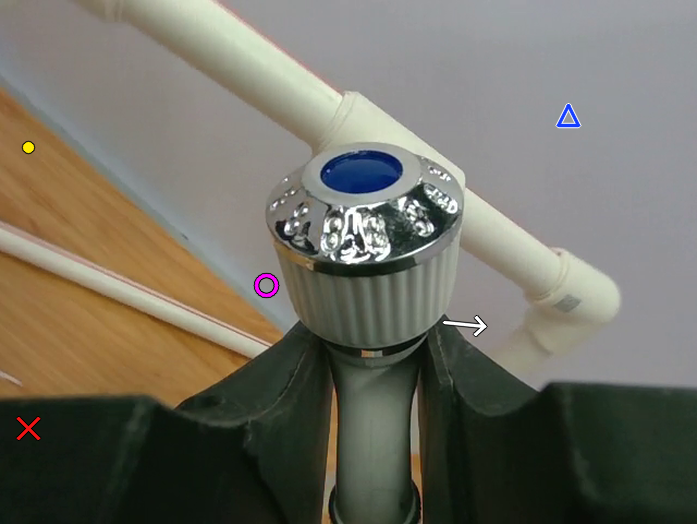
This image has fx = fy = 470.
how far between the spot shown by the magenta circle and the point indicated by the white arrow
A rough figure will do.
Roughly 30 cm
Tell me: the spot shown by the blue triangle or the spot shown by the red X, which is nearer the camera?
The spot shown by the red X
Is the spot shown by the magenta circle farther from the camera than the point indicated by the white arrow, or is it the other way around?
The spot shown by the magenta circle
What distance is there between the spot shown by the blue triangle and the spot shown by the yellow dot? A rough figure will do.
Roughly 63 cm
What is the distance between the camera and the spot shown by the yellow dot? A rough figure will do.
Roughly 60 cm
